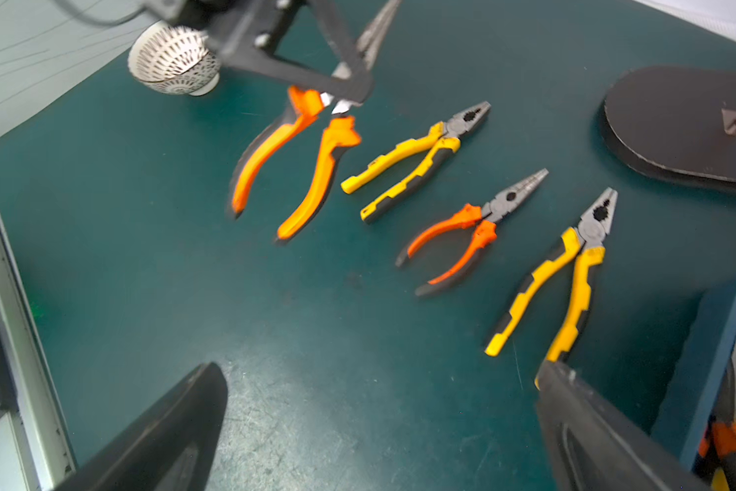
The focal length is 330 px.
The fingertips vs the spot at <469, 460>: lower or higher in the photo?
higher
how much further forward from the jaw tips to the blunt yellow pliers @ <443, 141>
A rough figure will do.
28 centimeters
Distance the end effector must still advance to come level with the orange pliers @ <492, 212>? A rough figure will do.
21 centimeters
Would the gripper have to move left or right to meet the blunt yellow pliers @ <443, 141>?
right
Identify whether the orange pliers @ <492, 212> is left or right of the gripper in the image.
right
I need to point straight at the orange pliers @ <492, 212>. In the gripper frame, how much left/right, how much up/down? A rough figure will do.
right 11 centimeters, down 6 centimeters
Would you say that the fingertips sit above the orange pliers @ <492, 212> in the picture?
no
